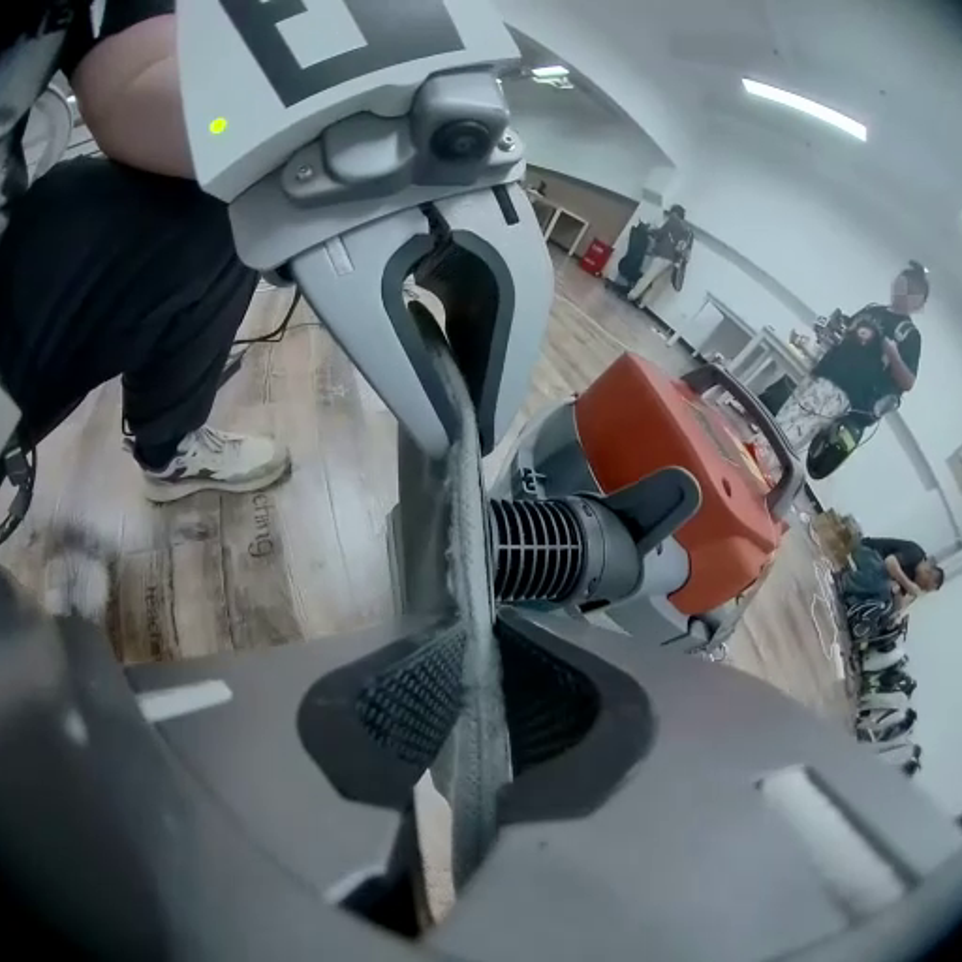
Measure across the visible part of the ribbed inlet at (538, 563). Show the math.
Actual span ≈ 4.7 cm
Endpoints: (536, 502), (540, 600)
Span in the image = √((540 - 536)² + (600 - 502)²) = 98 px
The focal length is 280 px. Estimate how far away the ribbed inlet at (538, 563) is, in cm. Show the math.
Distance = focal length × actual span / span in the image = 280 × 4.7 / 98 = 13.4 cm
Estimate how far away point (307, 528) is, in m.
0.433
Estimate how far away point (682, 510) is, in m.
0.124
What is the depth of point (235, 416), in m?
0.477
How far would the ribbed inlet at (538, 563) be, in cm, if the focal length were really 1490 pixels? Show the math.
Distance = focal length × actual span / span in the image = 1490 × 4.7 / 98 = 71.5 cm
